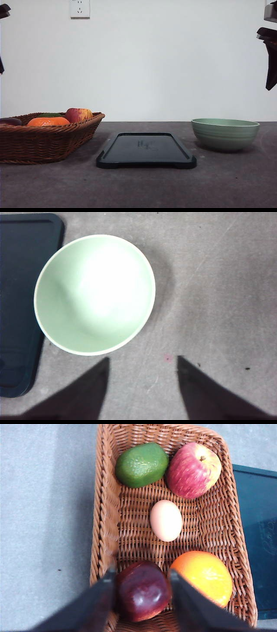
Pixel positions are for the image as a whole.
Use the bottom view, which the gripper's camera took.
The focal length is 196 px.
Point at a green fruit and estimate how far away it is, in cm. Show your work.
Position in the image: (141, 463)
Edge pixels: (115, 475), (168, 455)
Size in the image = √((168 − 115)² + (475 − 455)²) = 57 px
Actual size ≈ 8.0 cm
Depth = focal length × actual size / size in the image = 196 × 8.0 / 57 = 27.5 cm
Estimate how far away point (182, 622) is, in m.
0.101
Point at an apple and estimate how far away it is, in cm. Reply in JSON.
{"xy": [193, 470], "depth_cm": 25.5}
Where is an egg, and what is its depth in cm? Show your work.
Position in the image: (166, 520)
Edge pixels: (161, 499), (170, 541)
Size in the image = √((170 − 161)² + (541 − 499)²) = 43 px
Actual size ≈ 5.9 cm
Depth = focal length × actual size / size in the image = 196 × 5.9 / 43 = 26.9 cm
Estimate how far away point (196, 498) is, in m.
0.327
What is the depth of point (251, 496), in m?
0.371
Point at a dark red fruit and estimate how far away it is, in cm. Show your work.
Position in the image: (143, 590)
Edge pixels: (138, 562), (147, 619)
Size in the image = √((147 − 138)² + (619 − 562)²) = 58 px
Actual size ≈ 6.1 cm
Depth = focal length × actual size / size in the image = 196 × 6.1 / 58 = 20.6 cm
